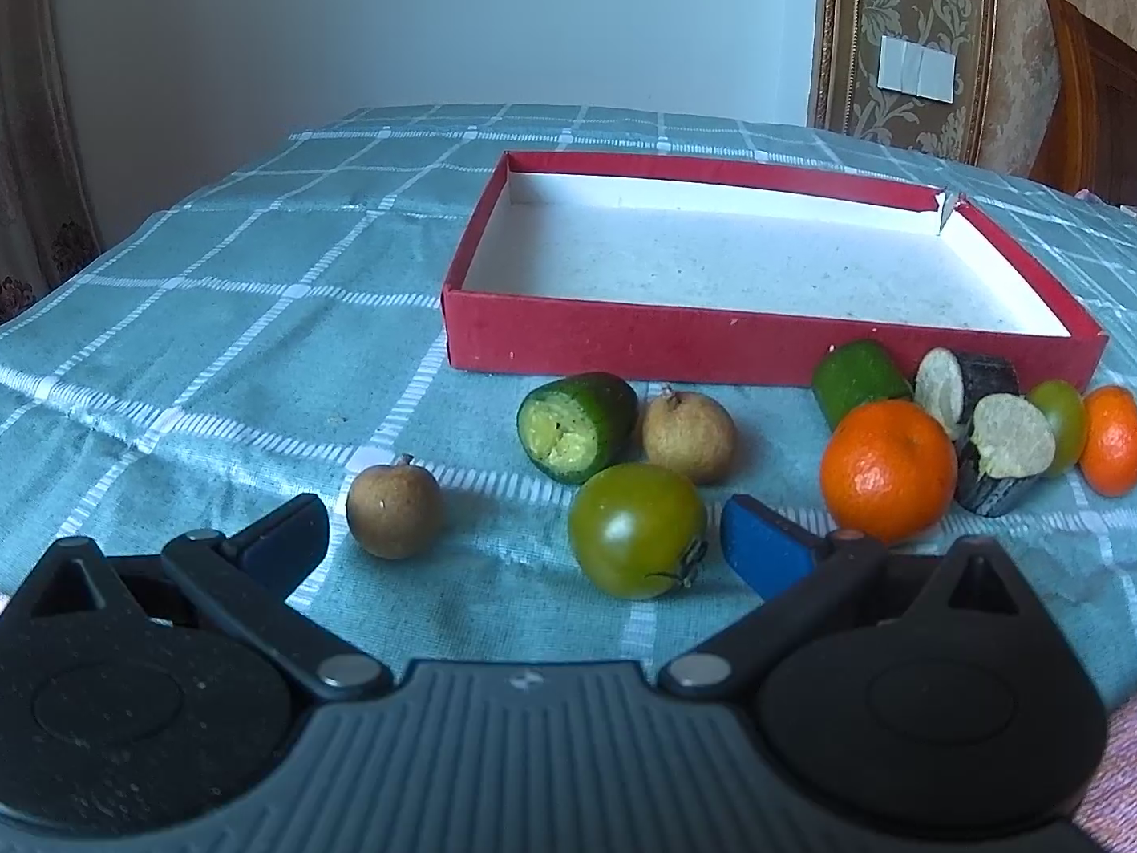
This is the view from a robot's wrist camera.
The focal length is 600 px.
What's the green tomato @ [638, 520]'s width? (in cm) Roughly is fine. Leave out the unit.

3

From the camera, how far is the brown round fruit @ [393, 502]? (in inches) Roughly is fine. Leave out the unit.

6

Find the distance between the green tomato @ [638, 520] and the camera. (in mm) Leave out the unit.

132

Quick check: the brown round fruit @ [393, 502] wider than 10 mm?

Yes

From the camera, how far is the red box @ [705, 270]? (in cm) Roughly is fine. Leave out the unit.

29

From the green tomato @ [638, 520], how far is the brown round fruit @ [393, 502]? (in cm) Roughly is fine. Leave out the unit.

6

